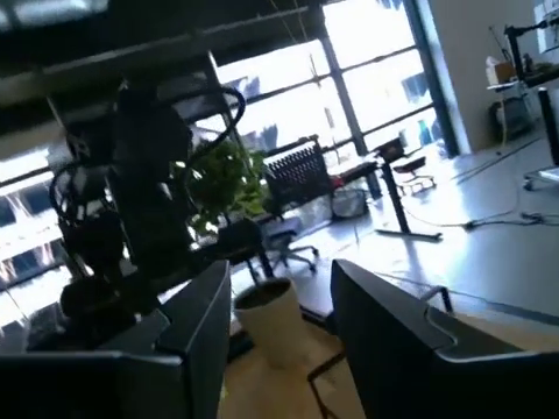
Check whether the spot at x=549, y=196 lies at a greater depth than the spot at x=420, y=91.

nope

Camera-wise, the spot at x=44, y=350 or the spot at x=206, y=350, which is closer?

the spot at x=206, y=350

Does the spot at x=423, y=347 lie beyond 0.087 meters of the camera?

nope

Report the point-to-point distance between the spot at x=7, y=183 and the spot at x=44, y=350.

2.90 meters

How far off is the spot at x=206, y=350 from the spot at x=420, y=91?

5.58 meters

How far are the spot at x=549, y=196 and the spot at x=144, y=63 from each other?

3.76 meters

